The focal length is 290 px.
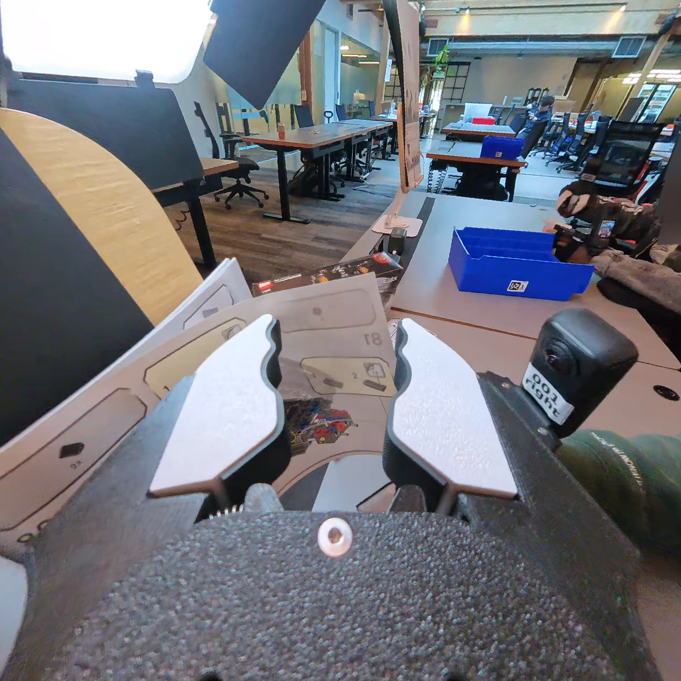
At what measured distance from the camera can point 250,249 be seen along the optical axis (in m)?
2.607

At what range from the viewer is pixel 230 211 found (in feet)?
11.239

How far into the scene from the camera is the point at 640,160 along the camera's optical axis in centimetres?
300.2

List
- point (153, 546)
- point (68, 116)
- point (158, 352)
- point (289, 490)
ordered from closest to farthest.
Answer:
point (153, 546)
point (158, 352)
point (68, 116)
point (289, 490)

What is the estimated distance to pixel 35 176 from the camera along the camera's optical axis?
0.111 meters

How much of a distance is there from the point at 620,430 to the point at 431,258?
24.36 inches

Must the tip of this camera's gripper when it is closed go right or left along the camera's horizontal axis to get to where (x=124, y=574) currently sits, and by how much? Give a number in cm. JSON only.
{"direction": "left", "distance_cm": 3.5}

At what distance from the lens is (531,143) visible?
2.429 m

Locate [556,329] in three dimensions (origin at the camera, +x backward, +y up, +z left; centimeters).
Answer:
(-16.8, 0.7, -12.7)

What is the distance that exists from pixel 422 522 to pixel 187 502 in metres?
0.046

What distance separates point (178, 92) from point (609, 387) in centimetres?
616.2

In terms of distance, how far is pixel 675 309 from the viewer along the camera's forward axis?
2.184ft

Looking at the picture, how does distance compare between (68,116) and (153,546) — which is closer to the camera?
(153,546)

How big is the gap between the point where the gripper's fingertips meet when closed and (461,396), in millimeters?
75

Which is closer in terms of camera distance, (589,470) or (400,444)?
(400,444)

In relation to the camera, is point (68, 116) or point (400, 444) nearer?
point (400, 444)

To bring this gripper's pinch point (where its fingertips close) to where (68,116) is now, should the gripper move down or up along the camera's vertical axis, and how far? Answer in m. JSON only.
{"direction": "up", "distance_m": 0.144}

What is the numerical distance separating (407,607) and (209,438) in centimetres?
5.3

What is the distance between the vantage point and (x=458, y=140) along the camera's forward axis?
3.374 m

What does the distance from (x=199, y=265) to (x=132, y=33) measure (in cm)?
232.9

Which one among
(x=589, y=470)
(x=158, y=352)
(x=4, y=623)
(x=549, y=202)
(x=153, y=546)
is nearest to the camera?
(x=153, y=546)

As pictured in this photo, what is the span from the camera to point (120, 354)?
0.434 feet

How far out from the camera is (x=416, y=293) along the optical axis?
0.725 meters

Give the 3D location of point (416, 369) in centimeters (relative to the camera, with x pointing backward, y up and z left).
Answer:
(-9.3, -1.0, -2.5)

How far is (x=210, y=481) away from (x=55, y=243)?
0.123 metres

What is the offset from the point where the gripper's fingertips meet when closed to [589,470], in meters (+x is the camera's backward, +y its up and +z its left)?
(-0.130, -0.134, -0.239)

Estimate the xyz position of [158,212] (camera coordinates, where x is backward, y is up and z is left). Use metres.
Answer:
(-0.160, 0.071, 0.102)
